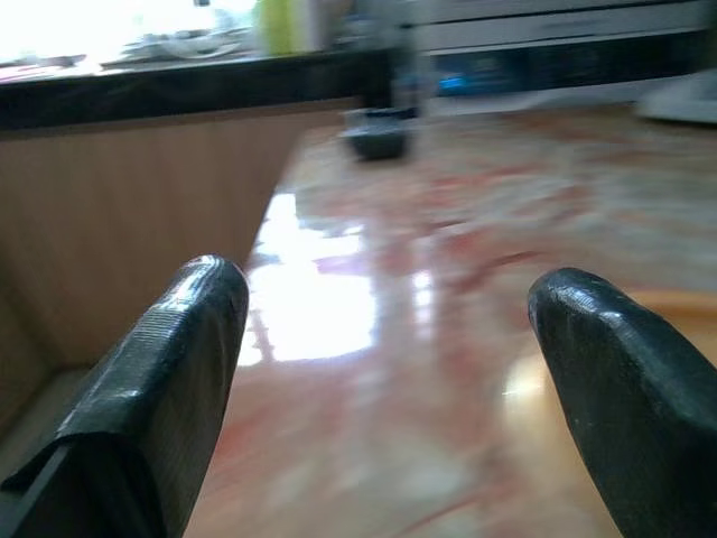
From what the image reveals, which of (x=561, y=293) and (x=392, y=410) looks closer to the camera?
(x=561, y=293)

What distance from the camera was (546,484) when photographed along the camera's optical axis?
0.171 m

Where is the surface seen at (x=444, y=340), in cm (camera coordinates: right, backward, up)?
(4.6, -25.4, -4.2)

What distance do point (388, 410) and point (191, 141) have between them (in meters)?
0.882

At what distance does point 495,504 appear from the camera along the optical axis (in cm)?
16.6

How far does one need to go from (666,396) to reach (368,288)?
25.0 centimetres

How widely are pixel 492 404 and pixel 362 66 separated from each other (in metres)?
0.835

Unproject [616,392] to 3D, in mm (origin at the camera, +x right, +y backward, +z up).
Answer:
(39, -69, -20)

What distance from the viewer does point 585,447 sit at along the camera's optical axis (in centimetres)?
8.1

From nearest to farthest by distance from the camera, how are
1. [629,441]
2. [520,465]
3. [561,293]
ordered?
[629,441] → [561,293] → [520,465]

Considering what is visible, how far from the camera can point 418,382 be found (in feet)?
0.740

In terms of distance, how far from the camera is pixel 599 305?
0.077 meters

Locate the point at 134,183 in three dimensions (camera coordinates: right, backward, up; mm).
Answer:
(-497, -970, 180)

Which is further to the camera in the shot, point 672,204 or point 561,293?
point 672,204

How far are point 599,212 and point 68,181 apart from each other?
3.362ft

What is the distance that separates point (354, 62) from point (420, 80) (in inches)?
5.43

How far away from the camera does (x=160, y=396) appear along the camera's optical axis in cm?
6.0

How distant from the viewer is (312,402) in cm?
21.8

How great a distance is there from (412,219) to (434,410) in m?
0.222

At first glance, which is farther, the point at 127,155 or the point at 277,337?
the point at 127,155

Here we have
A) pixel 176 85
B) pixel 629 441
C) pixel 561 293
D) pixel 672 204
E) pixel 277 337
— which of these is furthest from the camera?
pixel 176 85

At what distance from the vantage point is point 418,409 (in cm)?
21.0

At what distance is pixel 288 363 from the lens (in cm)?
24.3
